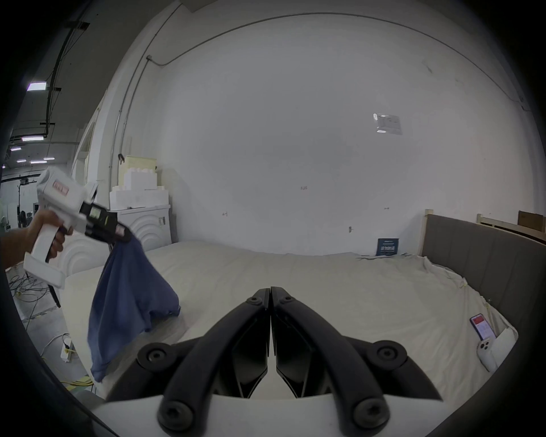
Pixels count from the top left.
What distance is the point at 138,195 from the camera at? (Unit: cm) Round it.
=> That's 104 centimeters.
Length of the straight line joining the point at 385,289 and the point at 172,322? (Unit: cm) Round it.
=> They're about 82 centimeters apart.
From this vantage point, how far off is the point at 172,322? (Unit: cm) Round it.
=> Maybe 38 centimeters.
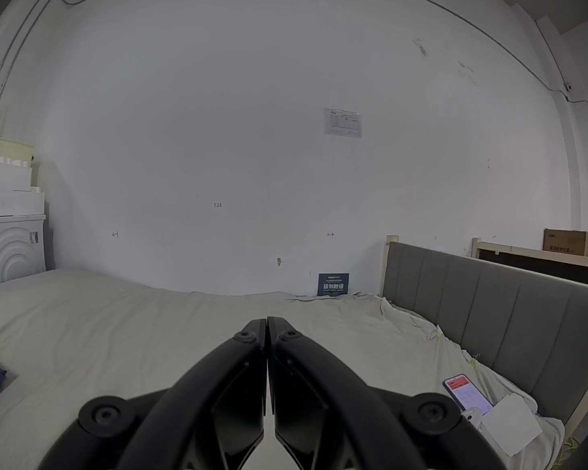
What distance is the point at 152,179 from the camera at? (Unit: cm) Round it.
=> That's 108 centimeters.
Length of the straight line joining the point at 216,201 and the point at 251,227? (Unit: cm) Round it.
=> They're about 23 centimeters apart.
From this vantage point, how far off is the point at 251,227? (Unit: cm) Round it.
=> Maybe 117 centimeters.
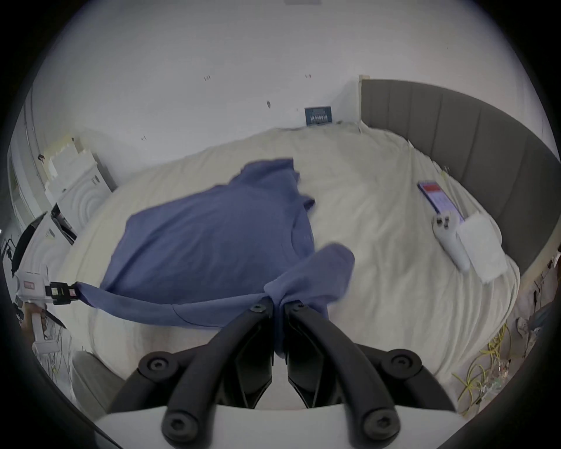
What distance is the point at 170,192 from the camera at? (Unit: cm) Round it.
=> That's 56 centimeters.
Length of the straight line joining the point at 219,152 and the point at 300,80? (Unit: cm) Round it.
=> They're about 67 centimeters apart.
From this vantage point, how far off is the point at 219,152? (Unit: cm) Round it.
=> Maybe 78 centimeters.
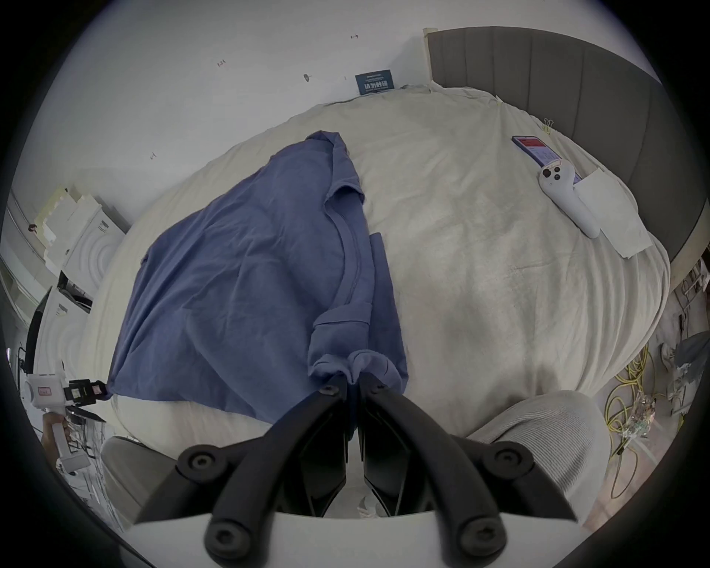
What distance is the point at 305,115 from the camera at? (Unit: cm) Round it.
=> That's 69 centimeters.
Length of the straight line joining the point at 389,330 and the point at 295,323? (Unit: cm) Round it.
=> They're about 9 centimeters apart.
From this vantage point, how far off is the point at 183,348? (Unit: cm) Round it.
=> Maybe 22 centimeters.
